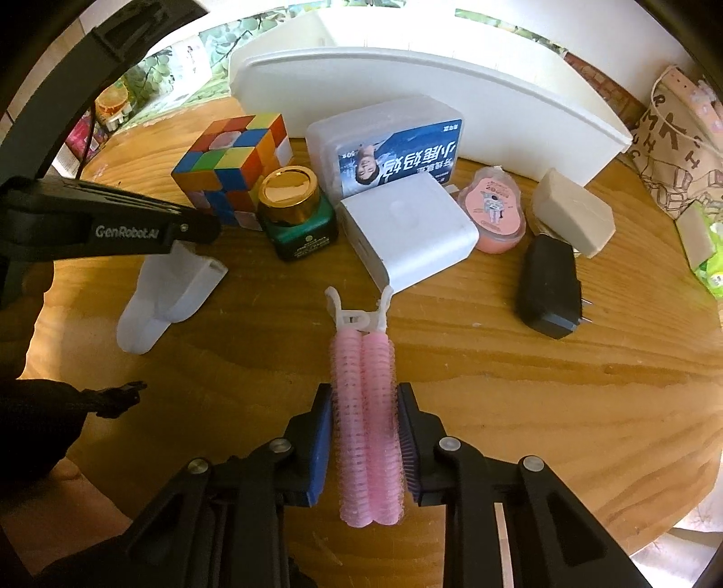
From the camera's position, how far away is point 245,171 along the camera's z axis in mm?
116

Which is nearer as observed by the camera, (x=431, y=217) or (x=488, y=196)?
(x=431, y=217)

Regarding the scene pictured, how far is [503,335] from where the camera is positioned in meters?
0.142

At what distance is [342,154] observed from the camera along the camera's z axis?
0.113 metres

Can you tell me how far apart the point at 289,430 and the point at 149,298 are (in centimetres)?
13.4

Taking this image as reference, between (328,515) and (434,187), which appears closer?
(328,515)

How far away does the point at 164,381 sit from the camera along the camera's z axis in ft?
0.433

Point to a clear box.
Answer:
(389, 145)

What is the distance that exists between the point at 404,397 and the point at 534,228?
14.3cm

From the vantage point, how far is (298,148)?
0.187m

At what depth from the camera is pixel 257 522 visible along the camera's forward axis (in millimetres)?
46

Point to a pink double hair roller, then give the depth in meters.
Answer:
(364, 362), 0.110 meters

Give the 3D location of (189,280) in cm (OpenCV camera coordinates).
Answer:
(-9.8, -2.1, 13.2)

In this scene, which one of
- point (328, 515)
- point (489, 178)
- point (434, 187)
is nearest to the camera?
point (328, 515)

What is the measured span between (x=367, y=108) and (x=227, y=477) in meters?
0.173

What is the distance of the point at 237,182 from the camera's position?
12.1 centimetres

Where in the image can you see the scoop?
(167,294)

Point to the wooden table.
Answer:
[497, 385]

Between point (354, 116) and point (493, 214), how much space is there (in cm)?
9.7

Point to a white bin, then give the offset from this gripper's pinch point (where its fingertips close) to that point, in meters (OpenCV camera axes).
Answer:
(407, 82), offset (0.024, -0.182, -0.005)

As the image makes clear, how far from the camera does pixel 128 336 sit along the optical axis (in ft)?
0.436

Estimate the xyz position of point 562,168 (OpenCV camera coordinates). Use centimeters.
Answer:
(15.0, -11.5, 15.0)
